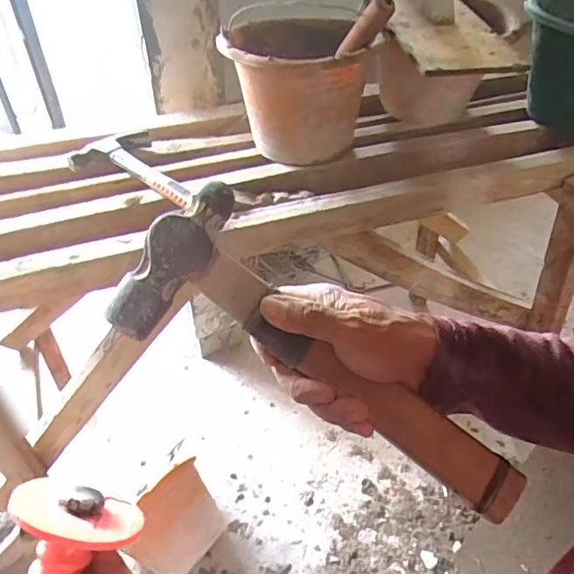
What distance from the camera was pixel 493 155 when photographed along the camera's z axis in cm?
90.3

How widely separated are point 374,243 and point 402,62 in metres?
0.277

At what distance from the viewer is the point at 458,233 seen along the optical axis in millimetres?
1377

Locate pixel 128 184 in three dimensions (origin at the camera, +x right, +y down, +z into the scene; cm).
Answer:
(-23.1, -14.9, 76.7)

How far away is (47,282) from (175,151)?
31.5 cm

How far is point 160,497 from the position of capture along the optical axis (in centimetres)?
107.1

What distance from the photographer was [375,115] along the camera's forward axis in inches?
41.08

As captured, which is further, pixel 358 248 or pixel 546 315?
pixel 546 315

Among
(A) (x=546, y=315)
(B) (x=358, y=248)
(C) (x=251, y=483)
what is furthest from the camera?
(C) (x=251, y=483)

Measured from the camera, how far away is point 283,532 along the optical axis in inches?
49.28

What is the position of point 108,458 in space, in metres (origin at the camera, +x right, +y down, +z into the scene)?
(-0.464, 0.446, 1.377)

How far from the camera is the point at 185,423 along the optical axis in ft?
4.691

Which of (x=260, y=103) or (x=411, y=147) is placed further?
(x=411, y=147)

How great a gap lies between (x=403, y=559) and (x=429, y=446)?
1010 mm

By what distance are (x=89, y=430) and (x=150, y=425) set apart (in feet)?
0.523

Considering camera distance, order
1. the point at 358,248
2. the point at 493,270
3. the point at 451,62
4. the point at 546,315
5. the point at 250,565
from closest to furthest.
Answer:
the point at 451,62, the point at 358,248, the point at 546,315, the point at 250,565, the point at 493,270

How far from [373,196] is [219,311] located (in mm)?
759

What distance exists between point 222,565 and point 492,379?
106.8 cm

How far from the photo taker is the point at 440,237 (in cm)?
140.3

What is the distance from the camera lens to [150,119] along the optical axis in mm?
989

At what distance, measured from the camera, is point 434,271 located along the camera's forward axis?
3.126ft

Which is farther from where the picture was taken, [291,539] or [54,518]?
[291,539]

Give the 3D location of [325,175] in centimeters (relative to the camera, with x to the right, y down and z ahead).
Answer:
(6.0, -17.5, 83.0)
